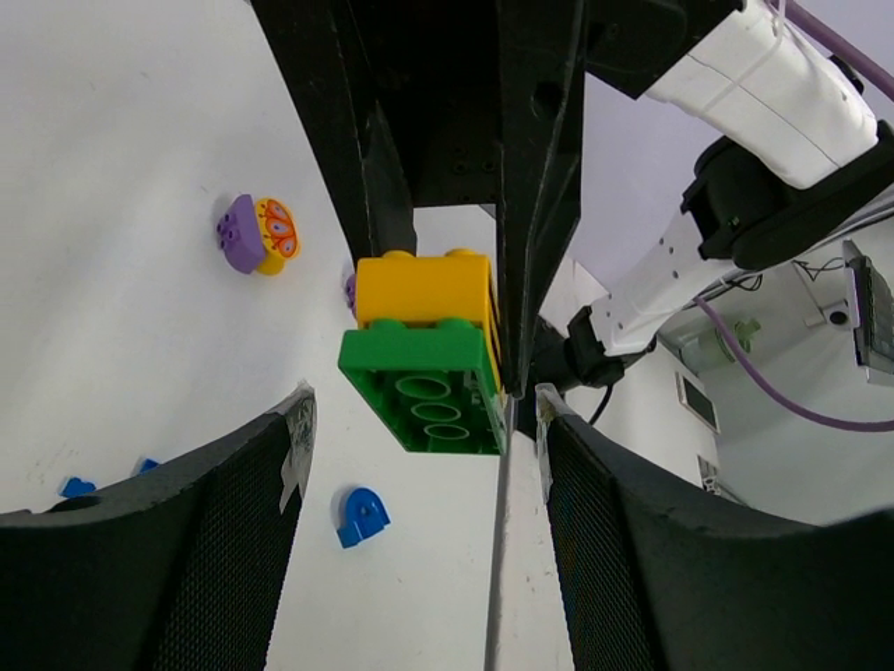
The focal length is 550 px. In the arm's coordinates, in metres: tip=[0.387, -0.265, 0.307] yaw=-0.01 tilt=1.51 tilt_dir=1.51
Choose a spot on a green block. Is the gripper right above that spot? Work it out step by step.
Green block: at (426, 383)
Spot straight below the gripper: (423, 403)
Offset right in the image ≈ -0.010 m
Offset up in the image ≈ -0.004 m
Image right, in the arm's axes = (cos(yaw), sin(yaw)) = (cos(-0.01), sin(-0.01)) = (1.000, -0.010)
Image up, in the arm's axes = (-sin(yaw), cos(yaw)) = (0.010, 1.000)
Move = offset right × image right + offset up × image up = -0.010 × (1.000, -0.010) + (-0.004) × (0.010, 1.000) = (-0.010, -0.004) m
Goal = tip + move = (0.387, -0.265) + (-0.010, -0.004) = (0.377, -0.269) m
Distance to move = √((-0.010)² + (-0.004)²) = 0.011 m
Lined up (within 0.02 m)? 0.011 < 0.02, so yes
